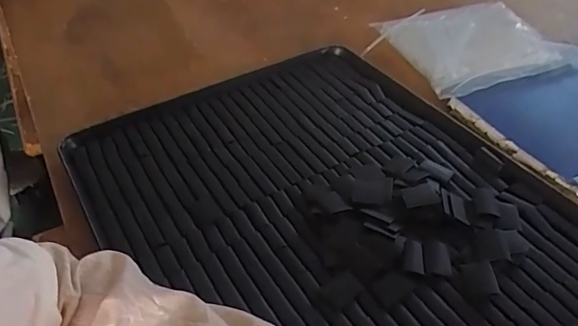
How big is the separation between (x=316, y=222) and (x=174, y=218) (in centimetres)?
14.0

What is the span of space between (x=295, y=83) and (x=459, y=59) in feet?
0.708

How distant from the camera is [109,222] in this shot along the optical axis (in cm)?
45.8

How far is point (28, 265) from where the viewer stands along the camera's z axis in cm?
29.1

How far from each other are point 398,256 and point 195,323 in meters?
0.187

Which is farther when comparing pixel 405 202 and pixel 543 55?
pixel 543 55

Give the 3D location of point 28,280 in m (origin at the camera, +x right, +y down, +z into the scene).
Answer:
(-0.161, 0.073, 0.283)

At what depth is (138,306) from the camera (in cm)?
28.6

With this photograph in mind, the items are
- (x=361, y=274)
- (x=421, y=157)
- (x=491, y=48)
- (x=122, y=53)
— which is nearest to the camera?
(x=361, y=274)

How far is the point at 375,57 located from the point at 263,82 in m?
0.180

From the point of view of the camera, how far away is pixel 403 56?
0.662 metres

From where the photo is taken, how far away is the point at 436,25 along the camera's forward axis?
2.238 ft

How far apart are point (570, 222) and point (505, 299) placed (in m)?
0.120

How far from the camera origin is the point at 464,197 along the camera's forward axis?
443 millimetres

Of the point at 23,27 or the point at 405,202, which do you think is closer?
the point at 405,202

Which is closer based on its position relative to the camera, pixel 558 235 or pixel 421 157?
pixel 558 235

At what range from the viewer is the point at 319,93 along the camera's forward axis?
59.2cm

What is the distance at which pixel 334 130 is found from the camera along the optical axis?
535mm

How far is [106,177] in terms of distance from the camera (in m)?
0.489

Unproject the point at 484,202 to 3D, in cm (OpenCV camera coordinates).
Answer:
(18.5, 3.7, 43.1)

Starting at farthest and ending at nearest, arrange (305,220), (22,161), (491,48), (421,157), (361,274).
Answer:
(22,161) → (491,48) → (421,157) → (305,220) → (361,274)

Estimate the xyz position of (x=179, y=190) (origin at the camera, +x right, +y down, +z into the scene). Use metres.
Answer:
(-0.112, 0.029, 0.477)

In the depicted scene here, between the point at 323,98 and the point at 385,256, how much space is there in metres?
0.255
